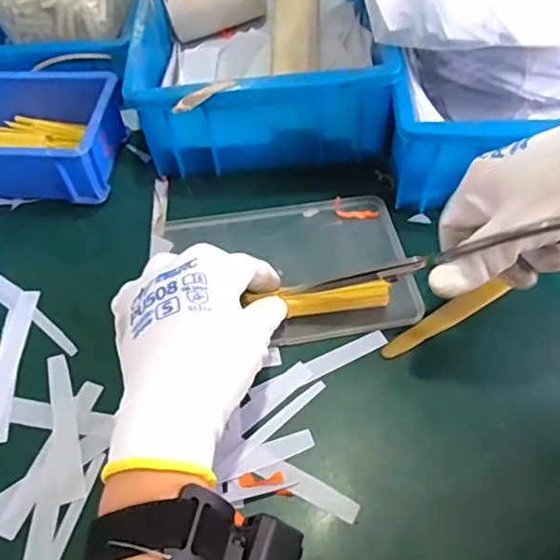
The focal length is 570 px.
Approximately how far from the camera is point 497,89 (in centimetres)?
42.8

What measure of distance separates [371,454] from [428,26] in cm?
29.0

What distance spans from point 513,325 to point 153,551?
27.5cm

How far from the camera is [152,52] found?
0.484 metres

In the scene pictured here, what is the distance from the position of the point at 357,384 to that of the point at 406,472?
0.202 feet

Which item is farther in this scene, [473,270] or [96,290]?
[96,290]

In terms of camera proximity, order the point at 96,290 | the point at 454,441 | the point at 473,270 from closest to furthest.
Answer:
the point at 473,270 → the point at 454,441 → the point at 96,290

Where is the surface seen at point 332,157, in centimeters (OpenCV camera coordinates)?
(4.3, -9.7, 46.5)

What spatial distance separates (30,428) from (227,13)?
0.396 meters

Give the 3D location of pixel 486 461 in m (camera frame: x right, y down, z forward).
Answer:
(0.124, 0.109, 0.332)

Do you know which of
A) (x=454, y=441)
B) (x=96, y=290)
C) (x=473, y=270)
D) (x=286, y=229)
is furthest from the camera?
(x=286, y=229)

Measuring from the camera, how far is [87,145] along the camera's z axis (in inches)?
16.21

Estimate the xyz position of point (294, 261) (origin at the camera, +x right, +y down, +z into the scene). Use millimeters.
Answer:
(11, -12, 421)

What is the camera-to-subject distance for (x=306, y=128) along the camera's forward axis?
446mm

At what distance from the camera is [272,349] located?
374 millimetres

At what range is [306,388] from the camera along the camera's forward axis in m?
0.357

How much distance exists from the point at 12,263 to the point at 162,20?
0.857ft

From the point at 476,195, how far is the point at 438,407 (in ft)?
0.430

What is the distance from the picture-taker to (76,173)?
0.424 metres

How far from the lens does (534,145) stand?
0.983 ft

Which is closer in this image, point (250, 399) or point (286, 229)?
point (250, 399)

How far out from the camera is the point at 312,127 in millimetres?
444

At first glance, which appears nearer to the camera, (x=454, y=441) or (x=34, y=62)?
(x=454, y=441)
